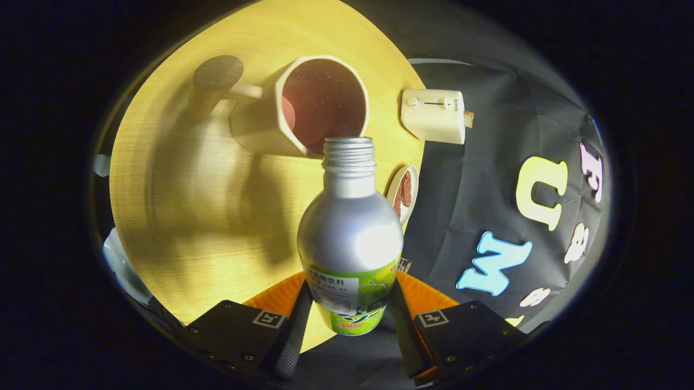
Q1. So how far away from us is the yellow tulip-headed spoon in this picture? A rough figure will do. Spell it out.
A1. Can't see any yellow tulip-headed spoon

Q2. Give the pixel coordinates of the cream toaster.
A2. [434, 115]

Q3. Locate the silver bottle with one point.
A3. [349, 227]

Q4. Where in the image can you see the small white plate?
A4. [403, 194]

